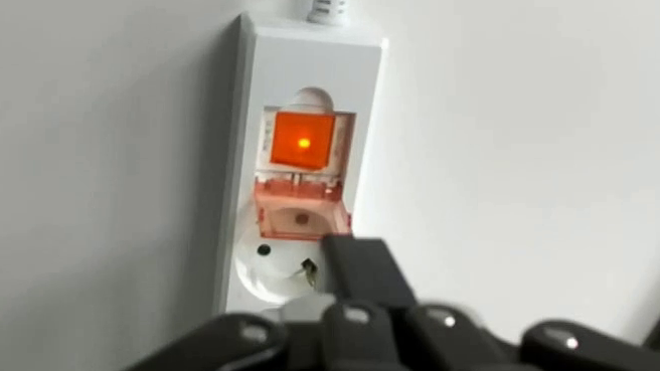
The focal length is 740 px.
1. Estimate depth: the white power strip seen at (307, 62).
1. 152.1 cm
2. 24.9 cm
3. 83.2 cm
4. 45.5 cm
2. 24.9 cm
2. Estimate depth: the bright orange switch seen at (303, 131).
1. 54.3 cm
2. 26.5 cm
2. 26.5 cm
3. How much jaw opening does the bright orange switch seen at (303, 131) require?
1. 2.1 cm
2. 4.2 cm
1. 2.1 cm
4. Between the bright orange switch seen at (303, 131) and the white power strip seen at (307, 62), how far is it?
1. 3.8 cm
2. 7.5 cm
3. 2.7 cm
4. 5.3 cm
3. 2.7 cm
